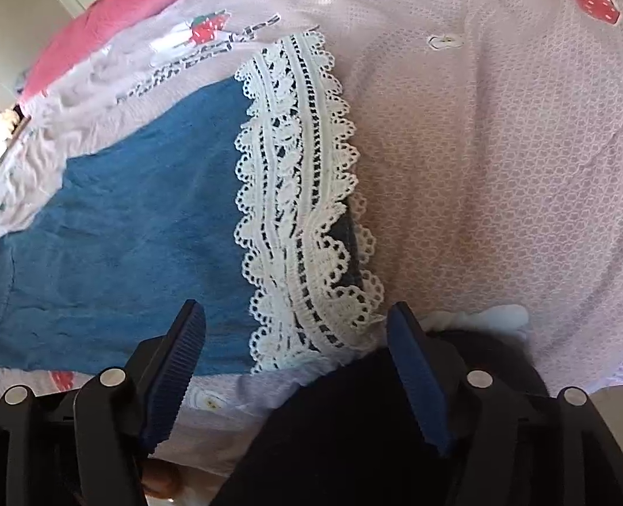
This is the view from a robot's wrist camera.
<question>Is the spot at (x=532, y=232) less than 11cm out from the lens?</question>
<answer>no</answer>
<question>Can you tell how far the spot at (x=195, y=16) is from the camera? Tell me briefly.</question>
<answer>Maybe 46.2cm.</answer>
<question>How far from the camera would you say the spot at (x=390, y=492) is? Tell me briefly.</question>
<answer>10.7cm from the camera.</answer>
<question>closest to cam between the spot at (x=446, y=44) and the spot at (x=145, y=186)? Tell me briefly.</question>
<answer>The spot at (x=446, y=44) is closest.</answer>
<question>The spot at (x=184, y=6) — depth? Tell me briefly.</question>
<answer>Somewhere near 52.8cm.</answer>
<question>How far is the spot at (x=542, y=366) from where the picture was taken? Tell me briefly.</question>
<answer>Close to 15.9cm.</answer>
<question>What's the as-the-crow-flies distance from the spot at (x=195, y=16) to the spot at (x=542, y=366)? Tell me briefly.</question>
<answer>It comes to 63.0cm.</answer>
